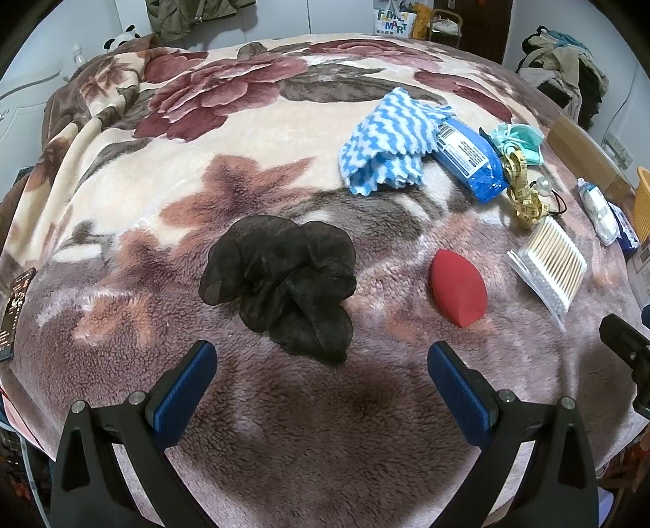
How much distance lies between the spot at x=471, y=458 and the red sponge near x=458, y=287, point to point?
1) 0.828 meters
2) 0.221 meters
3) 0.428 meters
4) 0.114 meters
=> 4
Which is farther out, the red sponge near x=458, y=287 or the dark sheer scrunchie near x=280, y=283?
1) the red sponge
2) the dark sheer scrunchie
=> 1
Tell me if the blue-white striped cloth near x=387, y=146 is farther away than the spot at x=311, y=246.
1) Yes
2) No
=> 1
